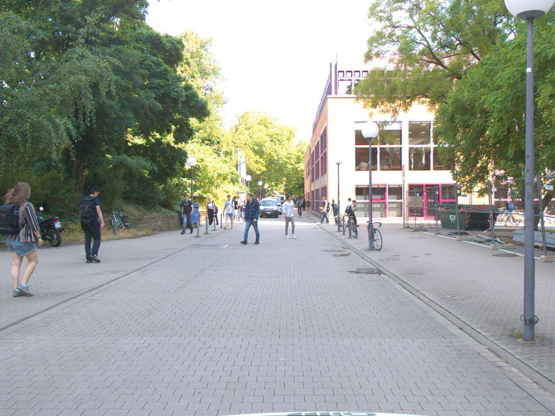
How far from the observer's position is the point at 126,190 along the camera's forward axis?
26933 mm

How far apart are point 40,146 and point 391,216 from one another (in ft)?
99.3

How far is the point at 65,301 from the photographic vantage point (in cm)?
864

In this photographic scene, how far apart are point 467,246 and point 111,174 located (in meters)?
17.5

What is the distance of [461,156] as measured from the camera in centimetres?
2179

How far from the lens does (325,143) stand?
153 feet

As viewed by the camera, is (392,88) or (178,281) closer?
(178,281)

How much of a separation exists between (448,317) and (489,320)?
59 cm

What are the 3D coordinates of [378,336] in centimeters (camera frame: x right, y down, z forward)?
(118, 144, 651)

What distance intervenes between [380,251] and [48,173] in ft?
46.7

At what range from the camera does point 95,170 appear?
2704 cm

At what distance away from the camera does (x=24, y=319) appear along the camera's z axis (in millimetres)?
7373

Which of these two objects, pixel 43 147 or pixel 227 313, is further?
pixel 43 147

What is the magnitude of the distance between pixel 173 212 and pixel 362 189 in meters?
24.8

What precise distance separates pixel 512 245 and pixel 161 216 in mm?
18788

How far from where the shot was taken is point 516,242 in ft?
54.4

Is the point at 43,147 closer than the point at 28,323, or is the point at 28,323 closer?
the point at 28,323

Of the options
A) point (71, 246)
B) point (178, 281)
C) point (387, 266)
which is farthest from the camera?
point (71, 246)

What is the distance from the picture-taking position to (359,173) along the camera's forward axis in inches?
1682

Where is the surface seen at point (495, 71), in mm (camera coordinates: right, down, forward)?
(6559, -3921, 16557)

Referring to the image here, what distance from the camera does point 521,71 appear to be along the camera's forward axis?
1601 cm

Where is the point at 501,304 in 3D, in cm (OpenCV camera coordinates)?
(328, 134, 806)

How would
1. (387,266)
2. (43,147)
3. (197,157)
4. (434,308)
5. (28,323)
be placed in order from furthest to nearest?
(197,157)
(43,147)
(387,266)
(434,308)
(28,323)
